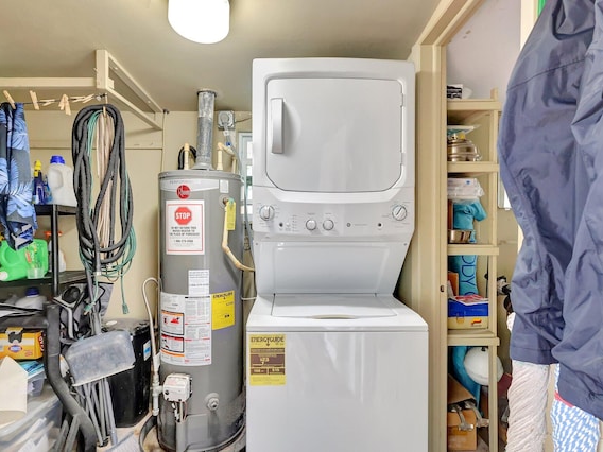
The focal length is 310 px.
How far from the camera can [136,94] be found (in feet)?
5.87

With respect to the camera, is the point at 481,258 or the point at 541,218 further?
the point at 481,258

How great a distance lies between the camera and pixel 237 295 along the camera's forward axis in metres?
1.65

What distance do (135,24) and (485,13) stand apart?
53.7 inches

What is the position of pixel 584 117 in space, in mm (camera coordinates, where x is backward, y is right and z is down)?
(-515, 443, -171)

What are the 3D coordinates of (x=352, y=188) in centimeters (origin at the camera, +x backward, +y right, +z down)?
(-131, 21, -16)

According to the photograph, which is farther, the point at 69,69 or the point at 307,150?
the point at 69,69

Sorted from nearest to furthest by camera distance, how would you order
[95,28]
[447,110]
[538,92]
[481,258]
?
[538,92] < [95,28] < [447,110] < [481,258]

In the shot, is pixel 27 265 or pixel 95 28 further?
pixel 27 265

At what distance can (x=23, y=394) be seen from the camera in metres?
1.18

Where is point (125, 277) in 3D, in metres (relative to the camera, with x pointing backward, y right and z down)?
(-2.13, -1.23, 0.36)

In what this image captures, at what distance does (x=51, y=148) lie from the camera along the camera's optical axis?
2060mm

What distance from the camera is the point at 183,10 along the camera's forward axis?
1.03 meters

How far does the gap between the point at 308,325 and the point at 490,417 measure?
101 cm

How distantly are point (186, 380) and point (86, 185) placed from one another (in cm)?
98

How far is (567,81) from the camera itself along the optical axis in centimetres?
64

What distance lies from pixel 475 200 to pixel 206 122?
4.79 ft

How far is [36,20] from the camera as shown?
1.15 m

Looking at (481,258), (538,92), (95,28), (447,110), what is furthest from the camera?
(481,258)

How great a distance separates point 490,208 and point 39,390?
2180mm

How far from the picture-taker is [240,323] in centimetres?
167

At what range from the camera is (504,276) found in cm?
209

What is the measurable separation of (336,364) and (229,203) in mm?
887
